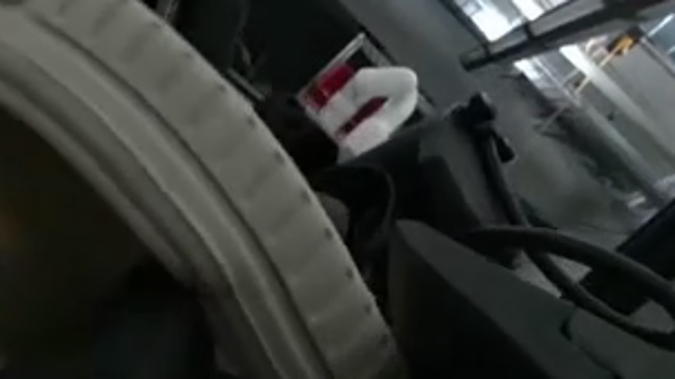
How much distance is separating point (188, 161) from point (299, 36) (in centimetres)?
483.7

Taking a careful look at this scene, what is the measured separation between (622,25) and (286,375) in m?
3.081

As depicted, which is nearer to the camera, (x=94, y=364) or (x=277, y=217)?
(x=94, y=364)

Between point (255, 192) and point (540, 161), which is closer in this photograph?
point (255, 192)

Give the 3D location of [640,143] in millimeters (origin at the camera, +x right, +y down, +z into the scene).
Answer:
(1886, -299, 4820)

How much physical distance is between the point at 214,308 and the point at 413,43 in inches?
194.28

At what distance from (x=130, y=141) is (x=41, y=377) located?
0.029 m

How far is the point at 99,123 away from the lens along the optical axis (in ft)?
0.256

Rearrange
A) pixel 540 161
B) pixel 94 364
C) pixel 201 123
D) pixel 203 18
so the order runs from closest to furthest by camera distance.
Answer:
pixel 94 364, pixel 201 123, pixel 203 18, pixel 540 161

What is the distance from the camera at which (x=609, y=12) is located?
2.846 m

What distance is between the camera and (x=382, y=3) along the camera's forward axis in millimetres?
4857

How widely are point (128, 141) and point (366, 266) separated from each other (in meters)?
0.217

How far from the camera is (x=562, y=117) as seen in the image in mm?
4990

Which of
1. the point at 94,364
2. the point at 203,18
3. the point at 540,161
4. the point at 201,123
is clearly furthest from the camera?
the point at 540,161

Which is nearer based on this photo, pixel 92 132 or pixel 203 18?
pixel 92 132

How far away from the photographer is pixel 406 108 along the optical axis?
2.499m

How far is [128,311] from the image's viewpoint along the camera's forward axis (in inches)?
2.89

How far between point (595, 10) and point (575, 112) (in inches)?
82.24

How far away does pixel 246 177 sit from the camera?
85 mm

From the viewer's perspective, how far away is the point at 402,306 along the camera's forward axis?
10.4cm

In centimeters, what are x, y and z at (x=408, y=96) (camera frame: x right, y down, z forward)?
(23.3, -31.7, 248.9)

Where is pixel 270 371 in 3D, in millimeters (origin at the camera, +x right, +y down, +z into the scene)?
(-8, 22, 90)

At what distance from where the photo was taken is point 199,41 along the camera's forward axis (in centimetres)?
25.3
